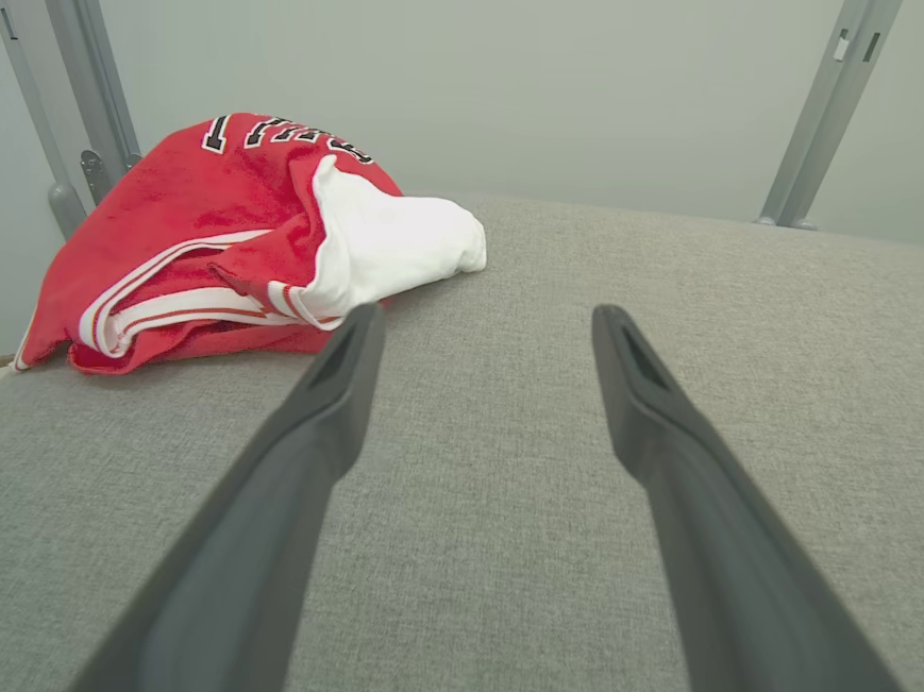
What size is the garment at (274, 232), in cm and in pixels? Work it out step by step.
Physical span ≈ 24.9 cm
Opposite edges: (56, 256), (467, 212)
Apparent span = √((467 − 56)² + (256 − 212)²) = 413 px
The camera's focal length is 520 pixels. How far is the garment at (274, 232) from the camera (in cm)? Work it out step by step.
Distance from the camera = focal length × physical span / apparent span = 520 × 24.9 / 413 = 31.4 cm
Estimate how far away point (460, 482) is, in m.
0.224
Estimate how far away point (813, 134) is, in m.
0.703
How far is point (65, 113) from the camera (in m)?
0.698
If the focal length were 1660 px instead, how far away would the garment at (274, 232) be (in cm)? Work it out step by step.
Distance from the camera = focal length × physical span / apparent span = 1660 × 24.9 / 413 = 100.1 cm
